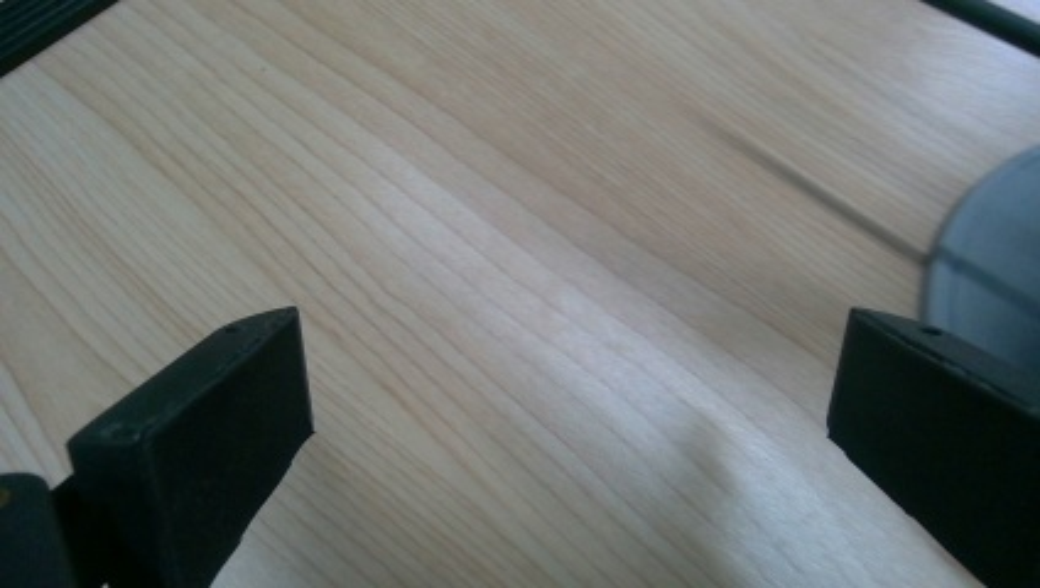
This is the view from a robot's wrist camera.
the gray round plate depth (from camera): 13.8 centimeters
